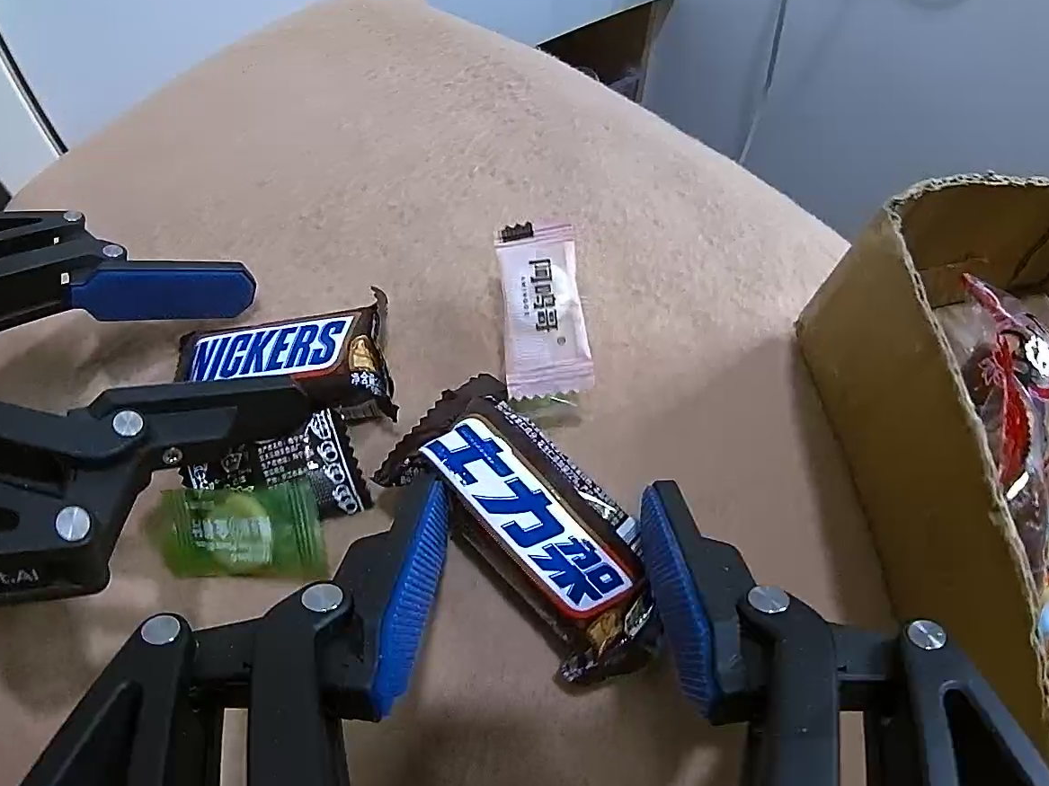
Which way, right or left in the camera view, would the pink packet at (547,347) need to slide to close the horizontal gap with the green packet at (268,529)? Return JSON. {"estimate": "left"}
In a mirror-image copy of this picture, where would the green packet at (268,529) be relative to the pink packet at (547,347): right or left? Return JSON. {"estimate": "right"}
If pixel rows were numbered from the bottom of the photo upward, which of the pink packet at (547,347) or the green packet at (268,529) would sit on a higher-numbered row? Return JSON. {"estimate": "the pink packet"}
